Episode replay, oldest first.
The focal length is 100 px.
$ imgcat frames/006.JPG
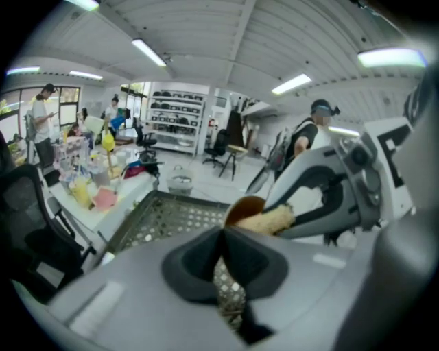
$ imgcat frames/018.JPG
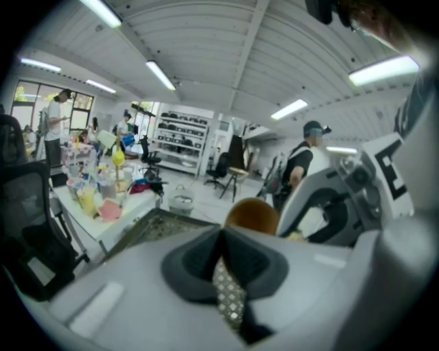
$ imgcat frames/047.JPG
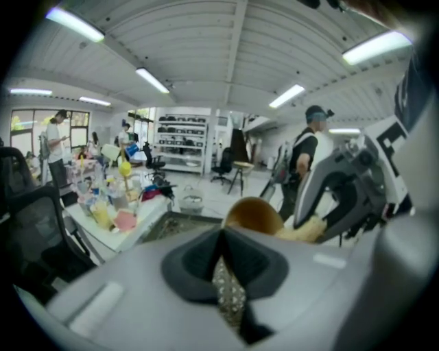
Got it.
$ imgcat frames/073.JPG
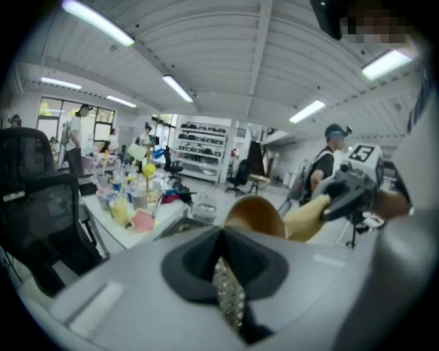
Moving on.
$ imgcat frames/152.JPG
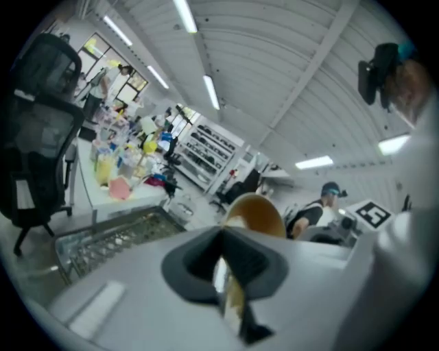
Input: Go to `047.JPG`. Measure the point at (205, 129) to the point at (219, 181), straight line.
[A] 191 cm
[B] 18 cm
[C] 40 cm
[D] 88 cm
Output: [A] 191 cm
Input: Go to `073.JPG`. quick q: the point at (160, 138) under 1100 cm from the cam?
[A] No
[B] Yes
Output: [B] Yes
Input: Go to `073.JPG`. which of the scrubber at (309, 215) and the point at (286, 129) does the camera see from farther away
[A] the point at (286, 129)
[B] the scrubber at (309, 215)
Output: [A] the point at (286, 129)
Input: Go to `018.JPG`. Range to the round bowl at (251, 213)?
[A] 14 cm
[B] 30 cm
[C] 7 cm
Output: [A] 14 cm
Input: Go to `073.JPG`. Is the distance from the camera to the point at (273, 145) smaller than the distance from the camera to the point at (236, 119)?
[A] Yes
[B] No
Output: [B] No
